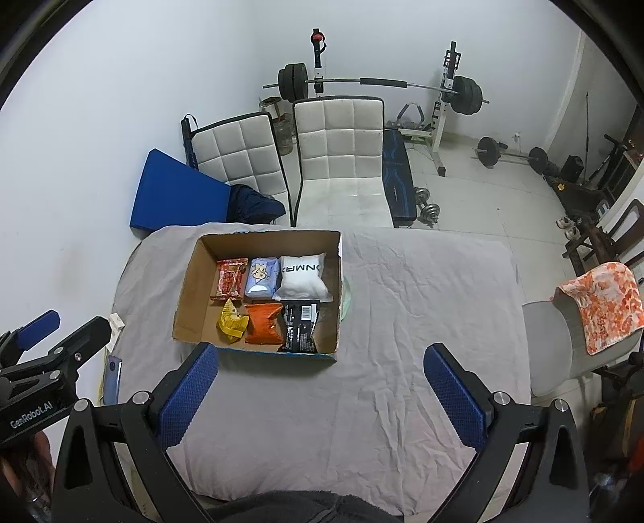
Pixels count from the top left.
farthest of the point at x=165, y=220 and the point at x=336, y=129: the point at x=336, y=129
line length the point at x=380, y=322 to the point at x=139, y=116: 99.8 centimetres
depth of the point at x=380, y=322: 51.7 centimetres
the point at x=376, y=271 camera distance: 57.1 centimetres
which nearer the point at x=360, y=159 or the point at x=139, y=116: the point at x=139, y=116
